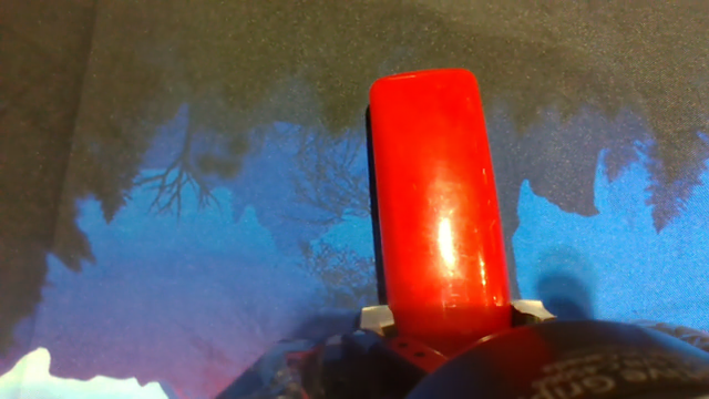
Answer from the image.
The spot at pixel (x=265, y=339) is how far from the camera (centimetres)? 23.3cm or so.
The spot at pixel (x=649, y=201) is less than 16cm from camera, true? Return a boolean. false
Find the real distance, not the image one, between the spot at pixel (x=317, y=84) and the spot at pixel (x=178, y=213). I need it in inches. ~3.6in
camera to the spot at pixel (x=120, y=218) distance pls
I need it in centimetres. The spot at pixel (x=120, y=218) sits about 24.2cm away.
